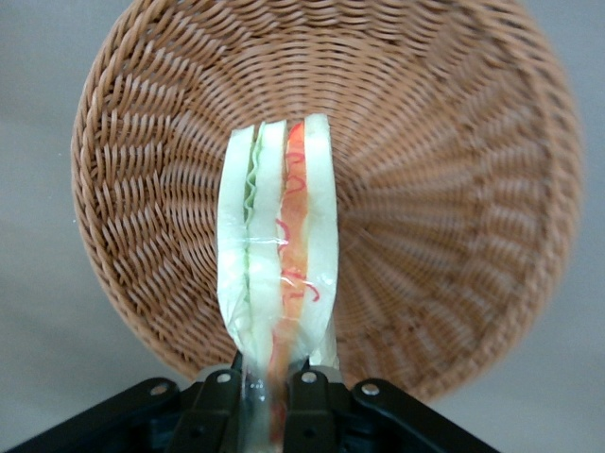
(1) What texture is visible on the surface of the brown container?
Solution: A woven, wicker-like texture
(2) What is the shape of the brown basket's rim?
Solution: The rim of the basket is round.
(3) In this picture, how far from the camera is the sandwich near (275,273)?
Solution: approximately 5.3 inches
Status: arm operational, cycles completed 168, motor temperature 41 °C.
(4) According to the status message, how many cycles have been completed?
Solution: 168 cycles
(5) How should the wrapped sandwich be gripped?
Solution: Gently, to avoid crushing it
